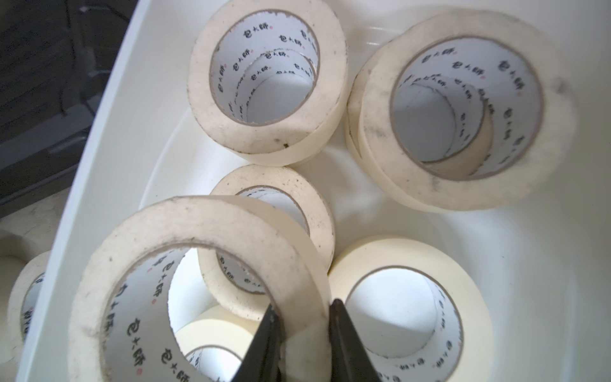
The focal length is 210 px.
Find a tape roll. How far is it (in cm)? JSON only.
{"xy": [262, 40], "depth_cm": 17.5}
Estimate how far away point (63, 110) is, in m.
0.171
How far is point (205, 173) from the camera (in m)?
0.223
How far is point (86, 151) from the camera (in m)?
0.145
